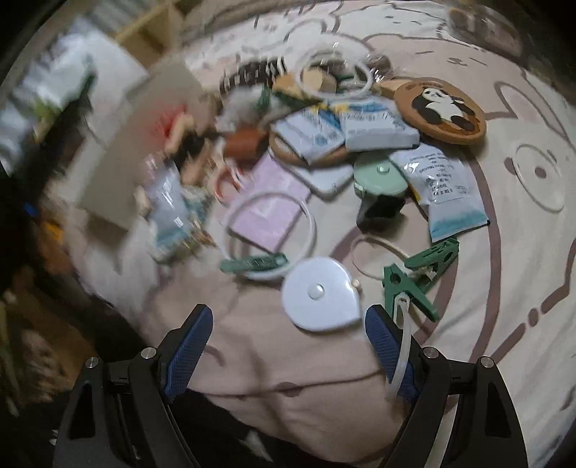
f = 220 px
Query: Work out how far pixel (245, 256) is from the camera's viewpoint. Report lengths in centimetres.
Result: 19.3 centimetres
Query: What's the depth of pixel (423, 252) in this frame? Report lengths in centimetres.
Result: 12.3 centimetres
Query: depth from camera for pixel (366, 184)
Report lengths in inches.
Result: 6.3 inches
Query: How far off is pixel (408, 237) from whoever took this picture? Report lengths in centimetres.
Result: 14.6 centimetres
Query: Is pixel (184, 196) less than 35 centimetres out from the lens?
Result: yes
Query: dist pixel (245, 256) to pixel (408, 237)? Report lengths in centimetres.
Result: 13.5 centimetres
